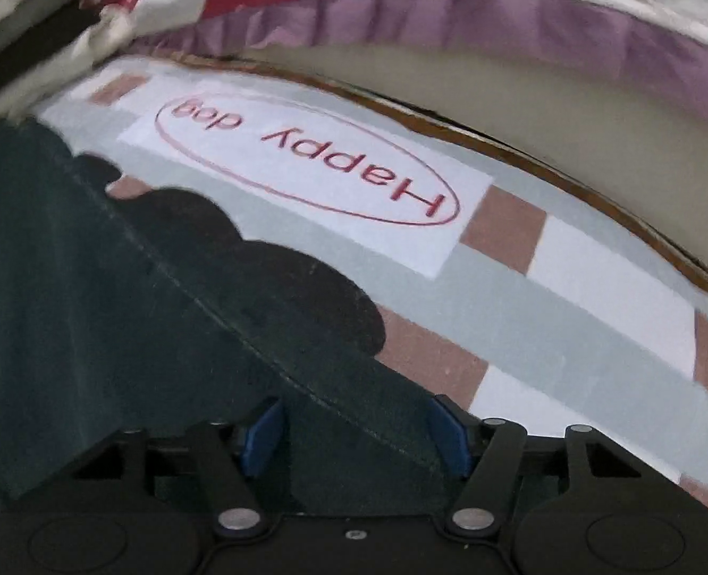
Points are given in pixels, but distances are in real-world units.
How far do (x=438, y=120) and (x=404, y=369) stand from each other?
0.215m

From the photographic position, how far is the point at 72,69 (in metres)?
0.362

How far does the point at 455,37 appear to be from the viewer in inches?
9.47

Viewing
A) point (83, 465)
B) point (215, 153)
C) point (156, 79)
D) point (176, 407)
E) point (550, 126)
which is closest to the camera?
point (83, 465)

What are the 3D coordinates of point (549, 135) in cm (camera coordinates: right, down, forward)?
(14.5, -11.6, 25.9)

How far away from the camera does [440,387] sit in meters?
0.199

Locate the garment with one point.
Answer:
[231, 313]

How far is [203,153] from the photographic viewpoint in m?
0.296

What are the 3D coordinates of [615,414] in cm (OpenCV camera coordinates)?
(15.4, 7.2, 19.1)

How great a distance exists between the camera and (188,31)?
371 millimetres

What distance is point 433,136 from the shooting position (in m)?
0.315

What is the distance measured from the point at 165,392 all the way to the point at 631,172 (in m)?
0.324

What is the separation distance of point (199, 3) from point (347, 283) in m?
0.362

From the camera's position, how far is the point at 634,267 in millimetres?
253

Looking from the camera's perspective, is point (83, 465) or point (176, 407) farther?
point (176, 407)

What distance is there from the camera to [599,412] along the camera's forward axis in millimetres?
192

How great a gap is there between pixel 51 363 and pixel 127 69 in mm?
428

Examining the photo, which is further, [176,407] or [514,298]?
[514,298]
